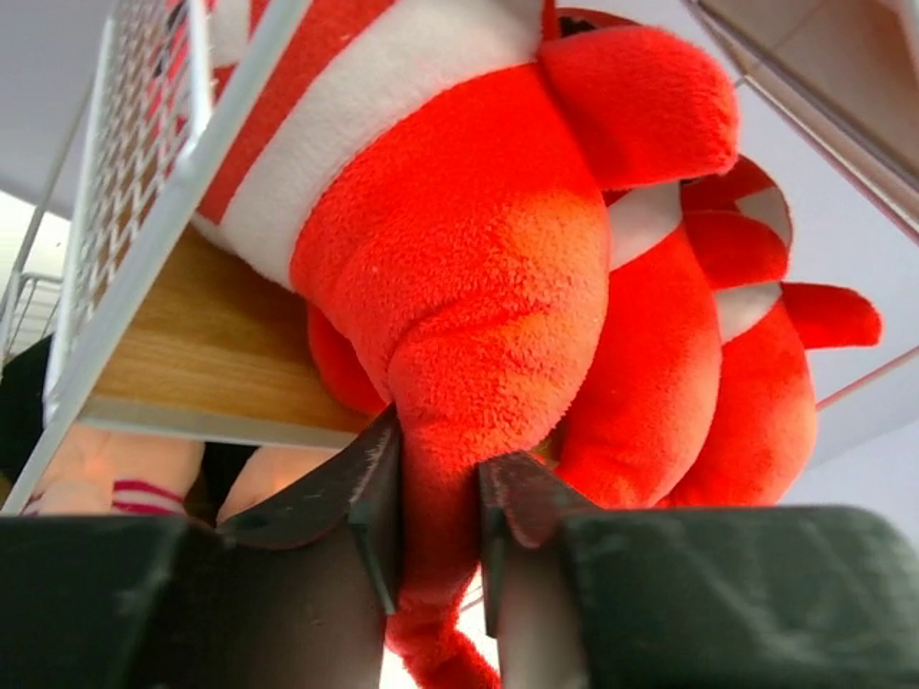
Distance from the fingertips to the small fin at [830, 316]: 8.2 in.
Measured from the fingertips, the toy at [425, 154] is 2.6 in away.
